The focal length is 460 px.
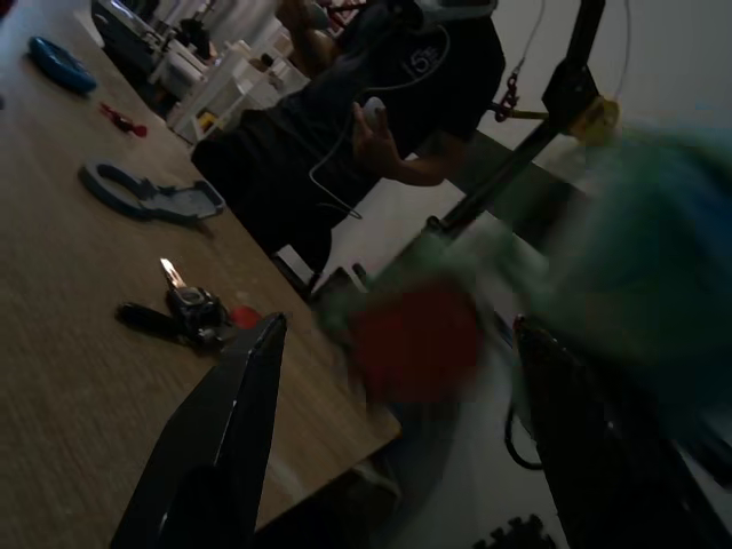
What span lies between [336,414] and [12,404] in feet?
0.792

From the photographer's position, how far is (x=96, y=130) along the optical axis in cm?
43.5

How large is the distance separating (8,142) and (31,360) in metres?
0.192

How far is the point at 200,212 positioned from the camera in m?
0.458

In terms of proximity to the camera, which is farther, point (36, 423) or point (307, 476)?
point (307, 476)

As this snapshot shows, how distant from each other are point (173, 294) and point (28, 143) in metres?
0.152

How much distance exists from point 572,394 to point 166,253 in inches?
14.13

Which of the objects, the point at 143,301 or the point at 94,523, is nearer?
the point at 94,523

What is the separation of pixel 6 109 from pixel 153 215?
12.5 centimetres

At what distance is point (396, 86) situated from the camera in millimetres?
1010

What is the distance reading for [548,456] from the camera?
0.293 ft

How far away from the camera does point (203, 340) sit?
309mm

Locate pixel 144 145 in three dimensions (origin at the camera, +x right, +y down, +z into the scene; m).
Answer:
(-0.250, -0.147, 0.504)

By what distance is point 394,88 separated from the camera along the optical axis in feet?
3.312

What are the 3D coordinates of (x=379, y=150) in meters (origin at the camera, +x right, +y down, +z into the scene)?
(0.020, -0.266, 0.954)

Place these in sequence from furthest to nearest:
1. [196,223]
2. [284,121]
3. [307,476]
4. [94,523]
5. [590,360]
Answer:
1. [284,121]
2. [196,223]
3. [307,476]
4. [94,523]
5. [590,360]

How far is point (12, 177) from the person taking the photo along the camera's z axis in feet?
0.935

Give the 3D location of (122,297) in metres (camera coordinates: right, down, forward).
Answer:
(-0.157, 0.012, 0.290)

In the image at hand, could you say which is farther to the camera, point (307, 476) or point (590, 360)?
point (307, 476)

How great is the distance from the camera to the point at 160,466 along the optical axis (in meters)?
0.064

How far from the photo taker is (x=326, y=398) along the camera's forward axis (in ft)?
1.285

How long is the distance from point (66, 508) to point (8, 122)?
11.51 inches

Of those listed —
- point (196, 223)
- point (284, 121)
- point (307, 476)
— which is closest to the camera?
point (307, 476)
